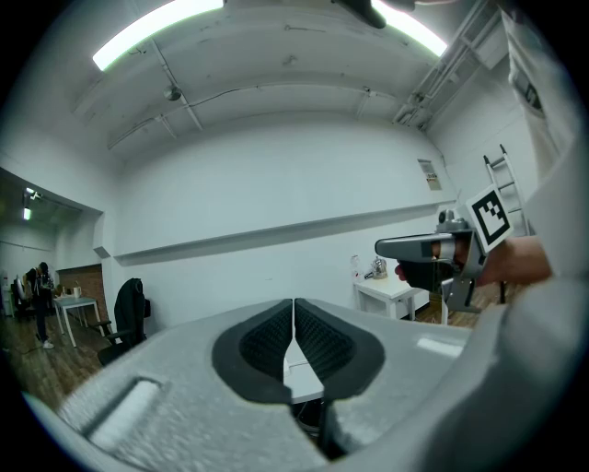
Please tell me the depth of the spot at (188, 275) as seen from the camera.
Approximately 53.6 in

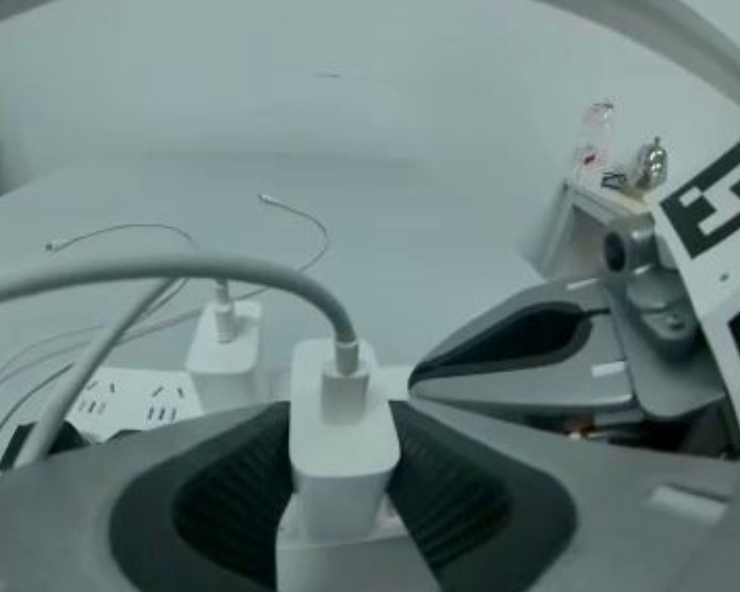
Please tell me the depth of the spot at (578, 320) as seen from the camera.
Approximately 5.6 in

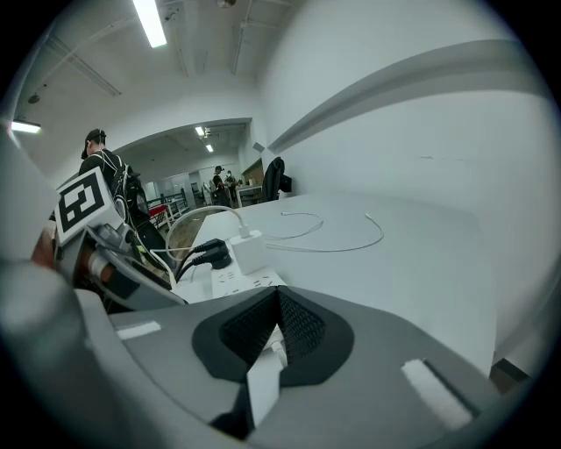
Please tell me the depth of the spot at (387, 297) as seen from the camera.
Approximately 5.3 in

